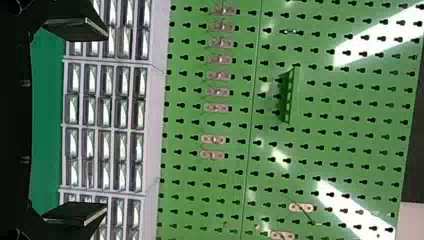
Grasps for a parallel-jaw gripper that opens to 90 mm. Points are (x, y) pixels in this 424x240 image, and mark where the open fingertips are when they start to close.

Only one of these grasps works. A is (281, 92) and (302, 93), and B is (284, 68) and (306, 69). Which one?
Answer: A

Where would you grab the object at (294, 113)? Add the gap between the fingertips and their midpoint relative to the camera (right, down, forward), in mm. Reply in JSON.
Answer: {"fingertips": [[281, 89], [301, 110]], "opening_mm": 84, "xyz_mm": [227, -65, 623]}

